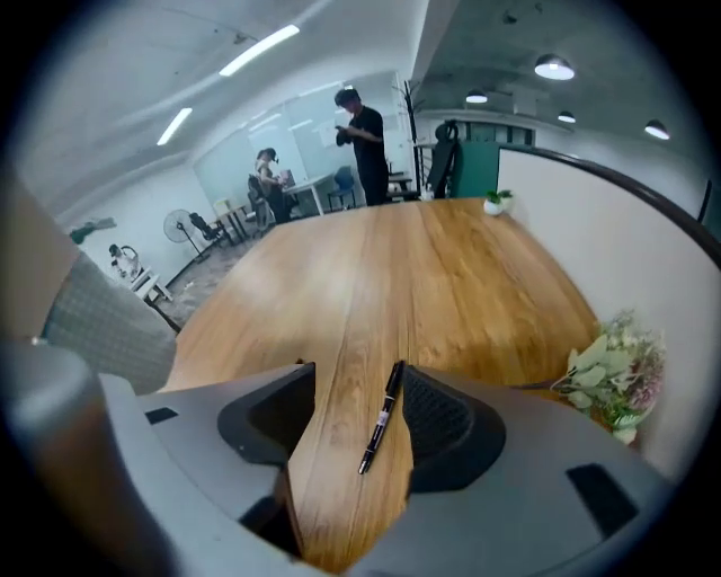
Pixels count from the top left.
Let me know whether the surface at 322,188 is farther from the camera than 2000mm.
yep
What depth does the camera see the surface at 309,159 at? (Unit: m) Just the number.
2.795
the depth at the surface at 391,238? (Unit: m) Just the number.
0.457
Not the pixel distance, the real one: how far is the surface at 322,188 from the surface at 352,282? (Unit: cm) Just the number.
329.4
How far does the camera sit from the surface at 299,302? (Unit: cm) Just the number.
34.7
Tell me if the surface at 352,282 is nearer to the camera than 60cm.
yep
